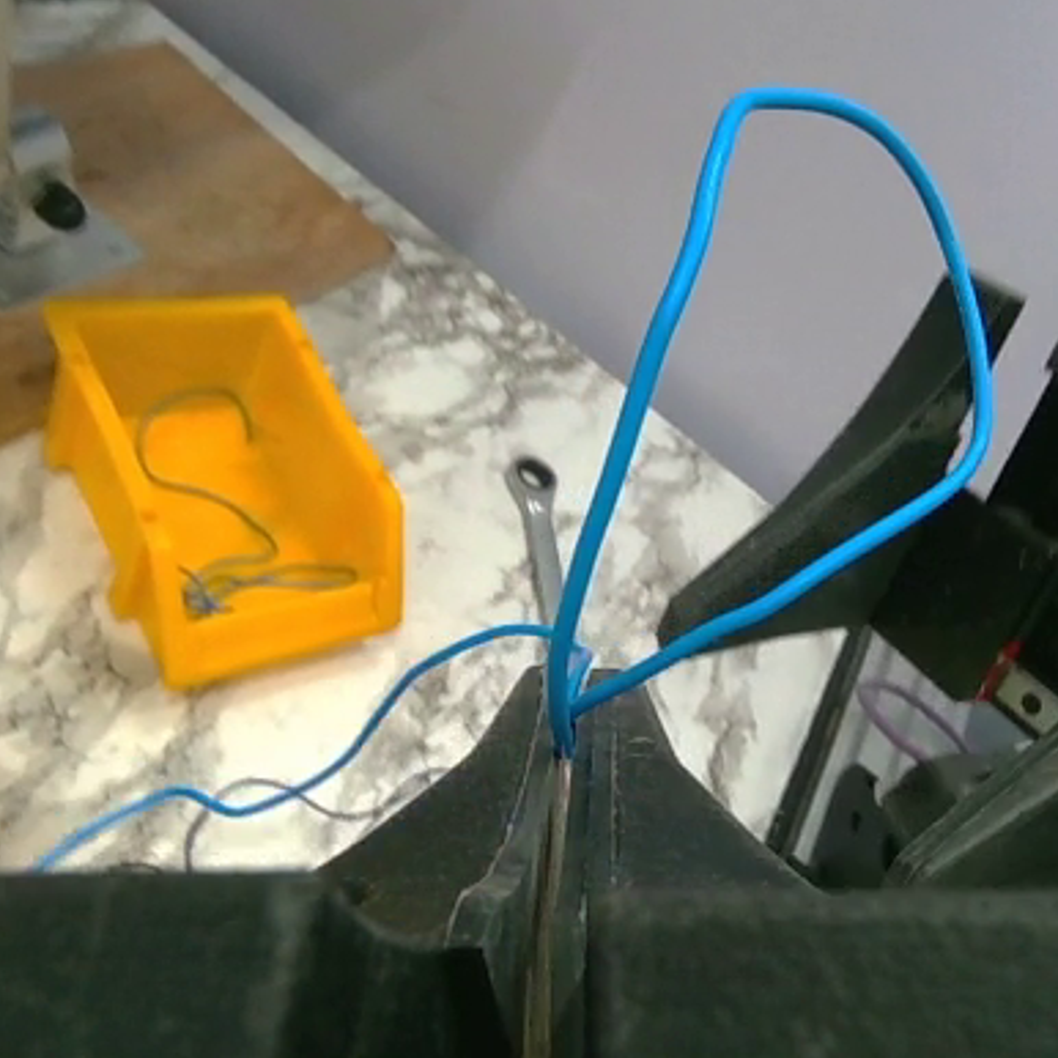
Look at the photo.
<question>For the yellow bin at (x=245, y=505) and the small silver wrench at (x=530, y=478), whose distance to the camera is larger?</question>
<answer>the small silver wrench</answer>
<question>Is the yellow bin at (x=245, y=505)'s width bigger than 8 cm? (yes/no)</question>
<answer>yes</answer>
<question>Figure out the length of the yellow bin at (x=245, y=505). Use centimetres. Roughly is fine.</question>
<answer>19 cm</answer>
